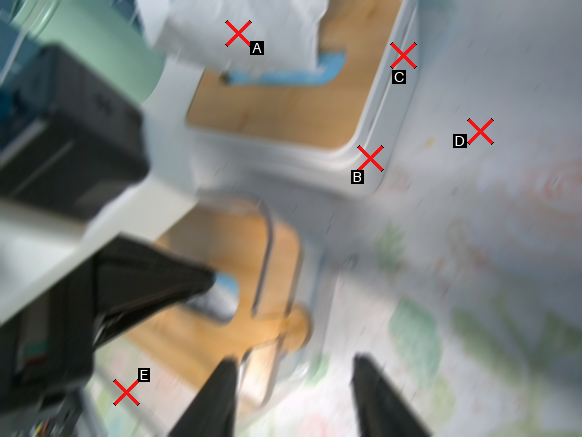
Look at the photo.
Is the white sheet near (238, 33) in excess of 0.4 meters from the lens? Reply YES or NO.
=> NO
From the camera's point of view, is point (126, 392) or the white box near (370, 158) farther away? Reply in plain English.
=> My answer is point (126, 392).
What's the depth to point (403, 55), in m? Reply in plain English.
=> Roughly 0.165 meters from the viewpoint.
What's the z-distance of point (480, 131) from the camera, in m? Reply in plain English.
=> It's about 0.182 meters away.
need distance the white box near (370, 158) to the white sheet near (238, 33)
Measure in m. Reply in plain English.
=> Estimated: 0.115 meters.
